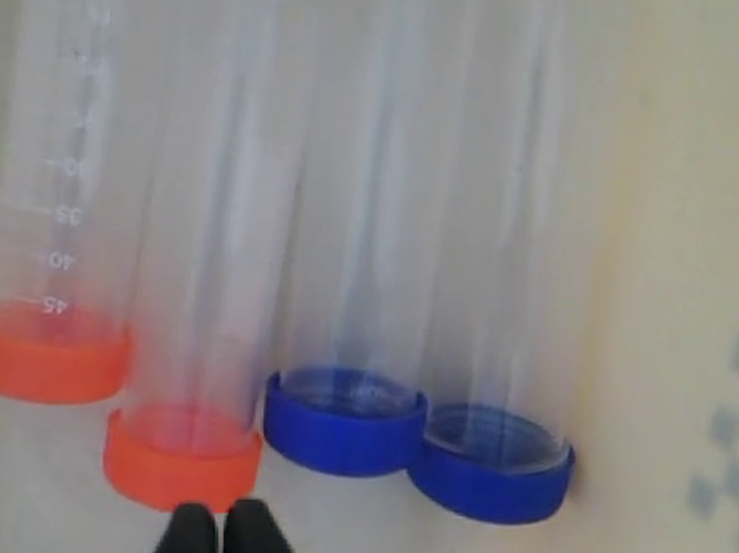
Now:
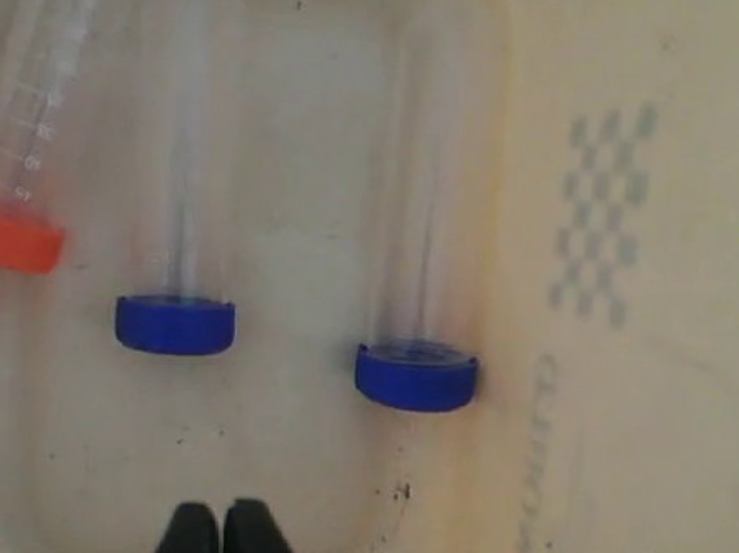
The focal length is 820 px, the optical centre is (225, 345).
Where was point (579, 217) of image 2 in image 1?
out of view
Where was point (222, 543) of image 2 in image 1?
on the gripper
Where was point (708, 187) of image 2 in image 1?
out of view
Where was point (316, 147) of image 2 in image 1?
[365, 209]
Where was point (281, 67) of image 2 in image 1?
[324, 99]
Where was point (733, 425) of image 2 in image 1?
out of view
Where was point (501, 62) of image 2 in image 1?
[635, 113]
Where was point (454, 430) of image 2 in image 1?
out of view
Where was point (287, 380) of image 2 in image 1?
[308, 496]
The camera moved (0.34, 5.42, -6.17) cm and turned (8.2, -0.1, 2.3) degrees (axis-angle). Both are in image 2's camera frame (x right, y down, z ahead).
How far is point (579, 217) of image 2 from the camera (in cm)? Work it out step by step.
Same point in image 1: out of view, so can't triangulate
Estimated depth ≈ 18.8 cm
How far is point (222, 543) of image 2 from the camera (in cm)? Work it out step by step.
Same point in image 1: it moves with the camera, so can't triangulate
Estimated depth ≈ 10.4 cm
